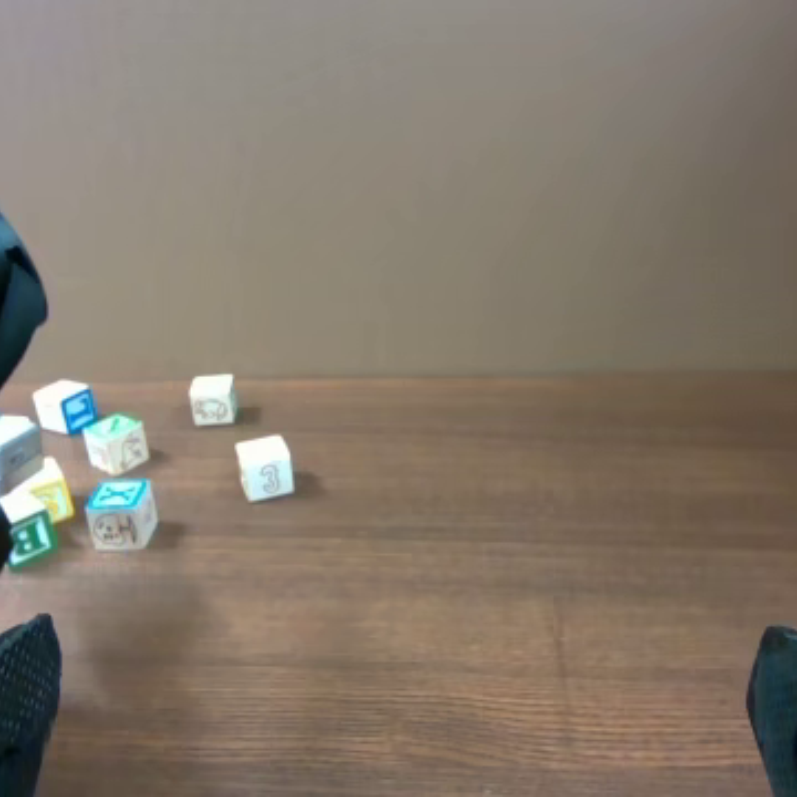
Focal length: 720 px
- Once the photo is flipped top to bottom, which side of the frame holds the baseball cube seen at (x=125, y=521), left or right?
- Left.
- Rotating the picture 90 degrees counterclockwise, which would sit farther left, the cyan cube seen at (x=65, y=401) or the baseball cube seen at (x=125, y=521)?
- The cyan cube.
